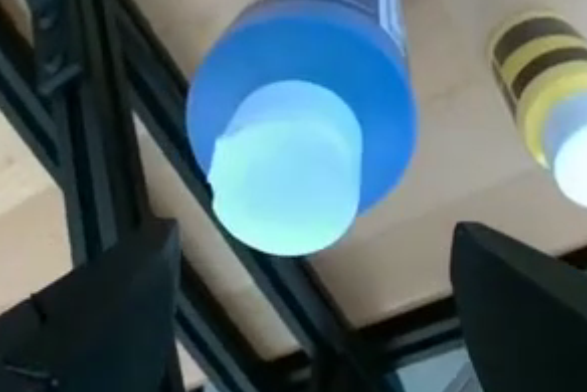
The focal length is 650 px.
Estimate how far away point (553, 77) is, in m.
0.19
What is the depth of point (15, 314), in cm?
7.0
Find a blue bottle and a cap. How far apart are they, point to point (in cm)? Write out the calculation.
Blue bottle: pixel (302, 107), depth ≈ 12.4 cm
Cap: pixel (290, 145), depth ≈ 11.8 cm
Offset across the image ≈ 0.8 cm
Depth offset = 12.4 - 11.8 = 0.6 cm
Distance = √(offset across the image² + depth offset²) = √(0.8² + 0.6²) = 1.0 cm
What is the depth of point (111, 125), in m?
0.22
